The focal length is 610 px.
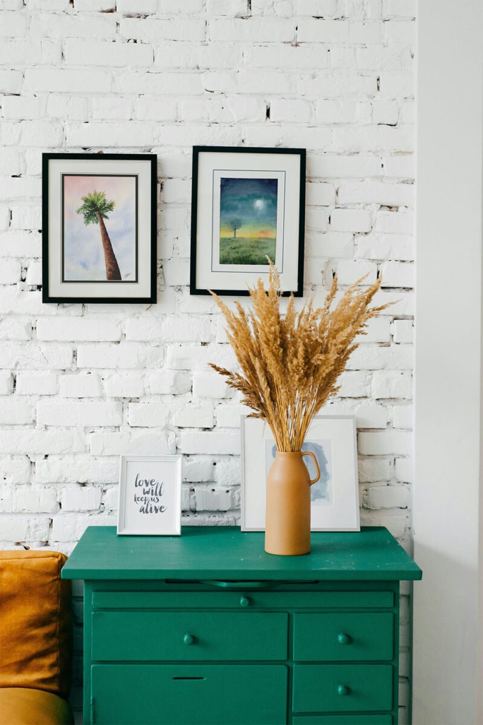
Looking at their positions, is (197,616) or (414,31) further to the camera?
(414,31)

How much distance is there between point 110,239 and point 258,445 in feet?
2.47

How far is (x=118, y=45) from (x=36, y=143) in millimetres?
384

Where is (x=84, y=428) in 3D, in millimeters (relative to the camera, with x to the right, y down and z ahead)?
(-473, 198, 1845)

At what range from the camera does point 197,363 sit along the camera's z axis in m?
1.85

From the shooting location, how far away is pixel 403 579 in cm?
144

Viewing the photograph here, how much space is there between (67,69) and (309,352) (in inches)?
44.9

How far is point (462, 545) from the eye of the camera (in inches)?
71.4

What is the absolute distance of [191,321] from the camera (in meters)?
1.85

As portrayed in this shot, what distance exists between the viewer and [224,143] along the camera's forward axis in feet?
6.03

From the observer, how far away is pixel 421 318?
6.01ft

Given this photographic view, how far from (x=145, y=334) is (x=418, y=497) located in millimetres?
951

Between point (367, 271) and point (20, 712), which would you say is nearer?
point (20, 712)

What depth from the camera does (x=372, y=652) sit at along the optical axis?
1.48 metres

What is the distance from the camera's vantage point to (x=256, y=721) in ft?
4.78

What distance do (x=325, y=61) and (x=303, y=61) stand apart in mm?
66

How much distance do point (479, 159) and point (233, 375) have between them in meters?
1.00

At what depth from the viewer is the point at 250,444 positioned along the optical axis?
1.80m

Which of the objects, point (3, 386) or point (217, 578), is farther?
point (3, 386)

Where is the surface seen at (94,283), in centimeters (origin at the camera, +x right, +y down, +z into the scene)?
(-44, -23, 182)

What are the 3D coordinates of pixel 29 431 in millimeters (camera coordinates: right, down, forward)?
(-635, 207, 1836)
